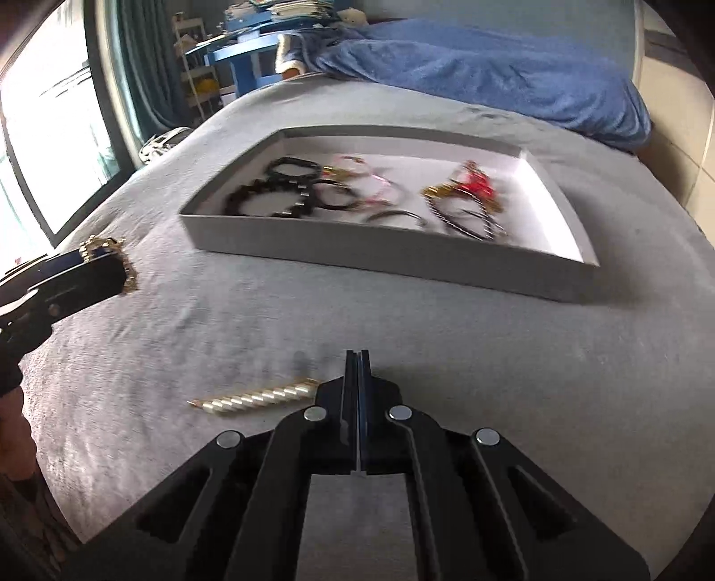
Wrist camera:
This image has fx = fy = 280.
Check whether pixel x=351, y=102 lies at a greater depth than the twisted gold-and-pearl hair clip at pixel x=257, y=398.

yes

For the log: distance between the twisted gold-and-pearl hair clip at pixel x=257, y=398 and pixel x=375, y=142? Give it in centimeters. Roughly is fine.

about 28 cm

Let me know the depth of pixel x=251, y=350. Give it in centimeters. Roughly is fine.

about 14 cm

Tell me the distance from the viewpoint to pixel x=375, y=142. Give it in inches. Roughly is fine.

about 11 in

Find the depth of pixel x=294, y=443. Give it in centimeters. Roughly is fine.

about 6 cm

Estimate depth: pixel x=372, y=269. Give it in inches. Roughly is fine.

about 7 in

